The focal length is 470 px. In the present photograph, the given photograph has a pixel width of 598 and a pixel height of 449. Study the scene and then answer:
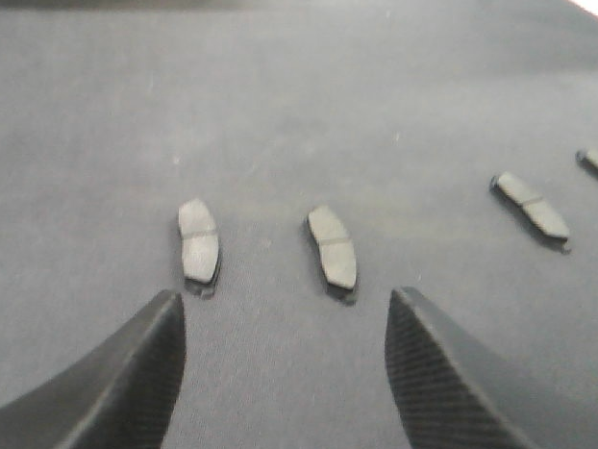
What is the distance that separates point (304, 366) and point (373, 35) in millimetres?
652

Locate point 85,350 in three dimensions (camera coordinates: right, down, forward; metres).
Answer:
(-0.162, 0.095, 0.360)

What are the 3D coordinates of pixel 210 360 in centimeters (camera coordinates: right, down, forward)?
(-6.8, 10.3, 36.6)

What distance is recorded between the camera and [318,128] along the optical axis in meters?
0.601

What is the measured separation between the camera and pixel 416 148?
588mm

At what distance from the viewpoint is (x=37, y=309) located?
38.1 centimetres

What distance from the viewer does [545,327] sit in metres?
0.417

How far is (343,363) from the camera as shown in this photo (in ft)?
1.230

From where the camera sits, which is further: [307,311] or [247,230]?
[247,230]

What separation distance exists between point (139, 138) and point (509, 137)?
46.9 cm

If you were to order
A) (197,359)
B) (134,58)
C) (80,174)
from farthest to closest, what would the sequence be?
(134,58)
(80,174)
(197,359)

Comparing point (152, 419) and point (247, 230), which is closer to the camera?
point (152, 419)

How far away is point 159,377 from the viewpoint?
0.337ft

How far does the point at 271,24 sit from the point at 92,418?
0.844 meters

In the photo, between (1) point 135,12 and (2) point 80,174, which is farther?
(1) point 135,12

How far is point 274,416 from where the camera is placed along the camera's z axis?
342mm

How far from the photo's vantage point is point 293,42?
2.552ft

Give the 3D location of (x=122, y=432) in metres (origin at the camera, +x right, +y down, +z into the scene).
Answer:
(-0.030, 0.035, 0.082)

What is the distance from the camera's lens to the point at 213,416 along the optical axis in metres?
0.338

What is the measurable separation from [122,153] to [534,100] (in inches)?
22.93

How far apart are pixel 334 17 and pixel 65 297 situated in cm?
70.3

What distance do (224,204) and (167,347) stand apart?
1.253ft

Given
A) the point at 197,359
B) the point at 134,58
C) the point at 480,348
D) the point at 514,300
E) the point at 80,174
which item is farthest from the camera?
the point at 134,58
